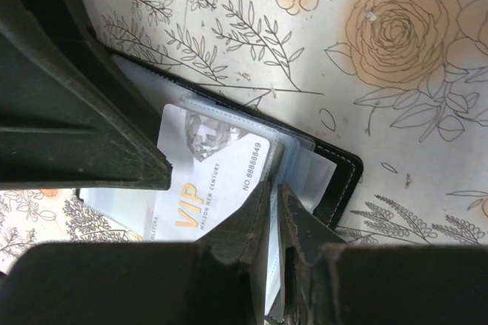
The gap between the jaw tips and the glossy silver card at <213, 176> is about 3.2 centimeters.
